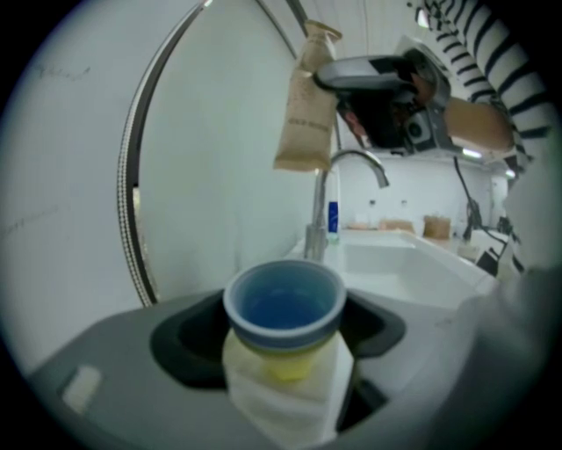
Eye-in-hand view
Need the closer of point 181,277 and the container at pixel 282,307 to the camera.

The container at pixel 282,307

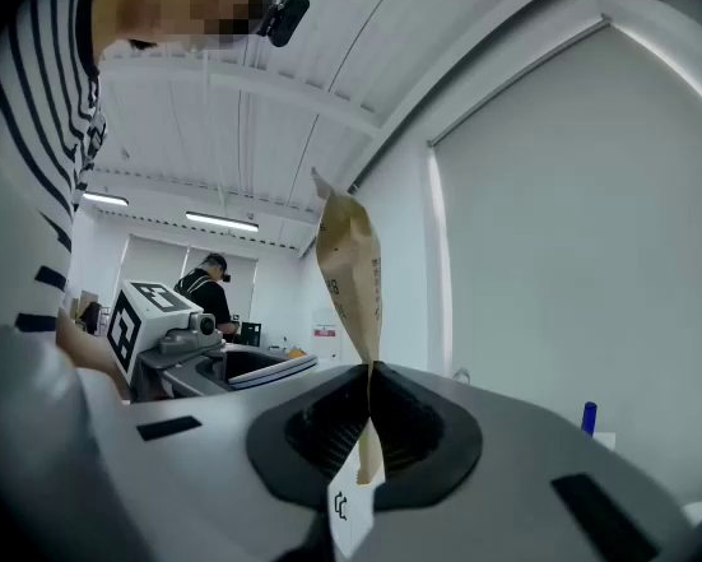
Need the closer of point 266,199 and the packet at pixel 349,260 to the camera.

The packet at pixel 349,260

